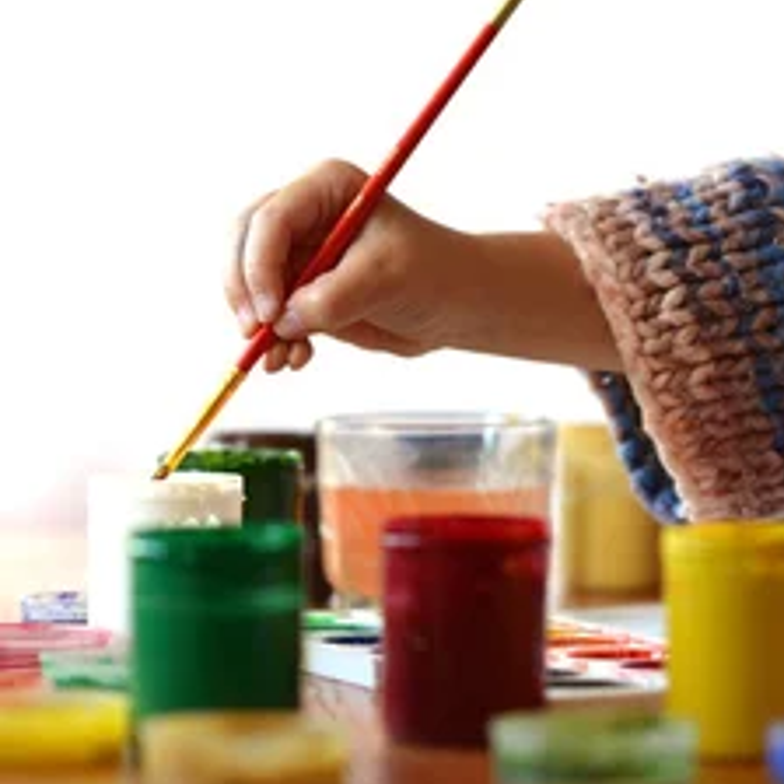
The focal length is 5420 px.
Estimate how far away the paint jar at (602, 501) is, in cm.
165.8
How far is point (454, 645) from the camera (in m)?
1.169
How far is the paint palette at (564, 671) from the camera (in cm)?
130.8
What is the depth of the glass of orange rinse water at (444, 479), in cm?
145.7
